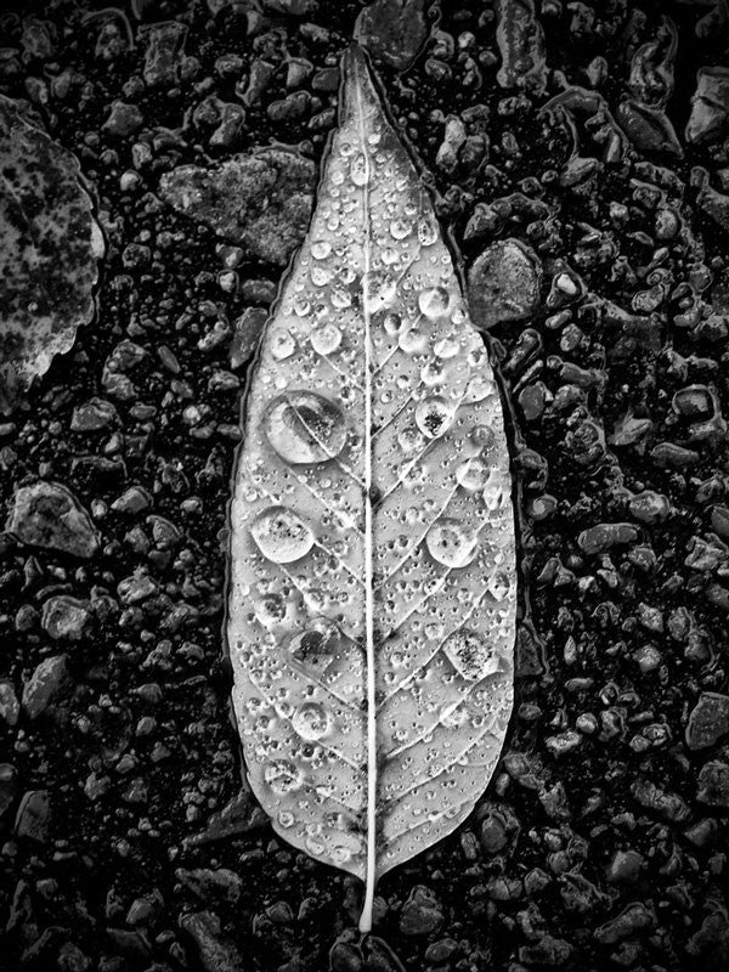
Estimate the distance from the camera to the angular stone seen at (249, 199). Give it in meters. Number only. 0.103
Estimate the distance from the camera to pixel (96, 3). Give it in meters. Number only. 0.104
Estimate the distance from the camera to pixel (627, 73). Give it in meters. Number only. 0.105
